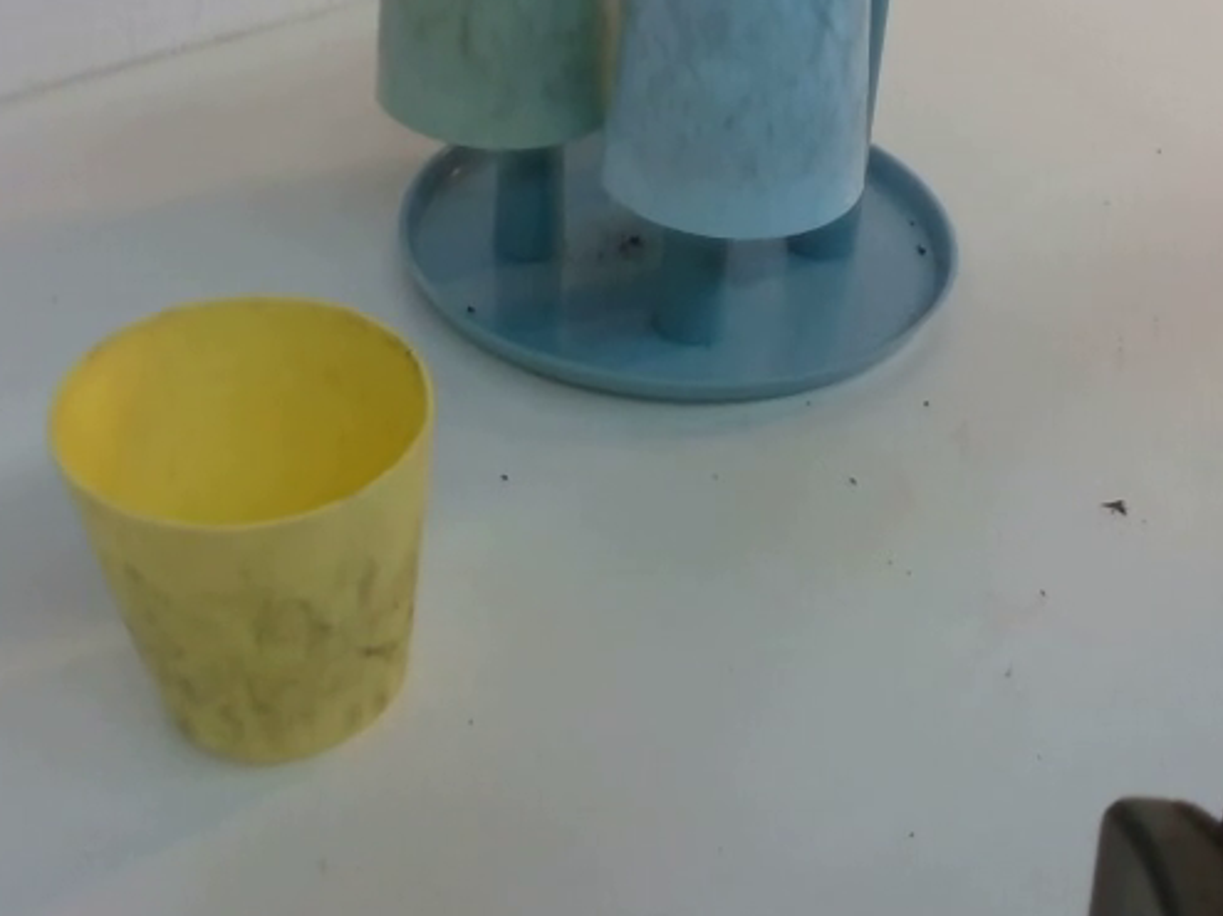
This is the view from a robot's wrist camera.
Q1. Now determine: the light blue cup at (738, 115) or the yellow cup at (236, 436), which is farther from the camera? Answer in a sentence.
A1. Seen from the camera, of the light blue cup at (738, 115) and the yellow cup at (236, 436) the further one is the light blue cup.

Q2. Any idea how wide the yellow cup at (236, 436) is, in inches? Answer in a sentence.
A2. Side to side, the width of the yellow cup at (236, 436) is about 2.6 inches.

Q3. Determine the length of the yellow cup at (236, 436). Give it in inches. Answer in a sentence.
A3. The object referred to as the yellow cup at (236, 436) is roughly 3.9 inches long.

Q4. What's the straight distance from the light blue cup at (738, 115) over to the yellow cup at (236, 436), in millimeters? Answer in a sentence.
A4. The distance separating the light blue cup at (738, 115) and the yellow cup at (236, 436) is roughly 158 millimeters.

